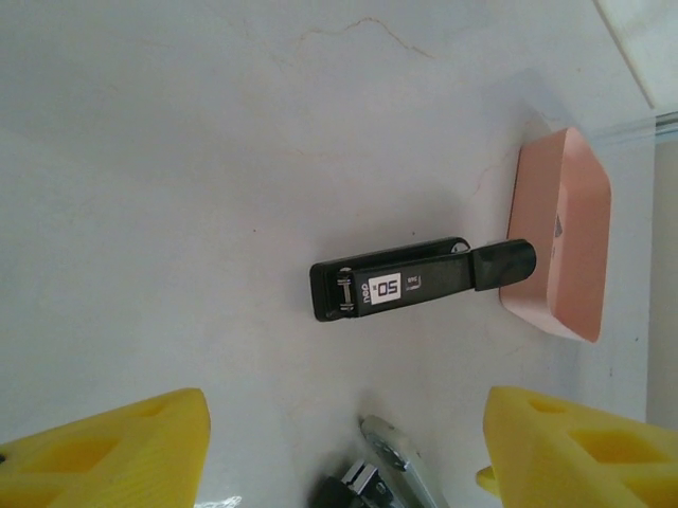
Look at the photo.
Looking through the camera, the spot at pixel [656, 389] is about 70.0 cm away.
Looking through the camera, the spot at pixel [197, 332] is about 18.6 cm away.
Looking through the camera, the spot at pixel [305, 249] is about 22.6 cm away.
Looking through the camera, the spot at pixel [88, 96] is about 16.0 cm away.
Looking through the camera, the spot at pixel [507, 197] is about 37.7 cm away.
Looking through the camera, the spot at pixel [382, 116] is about 27.0 cm away.
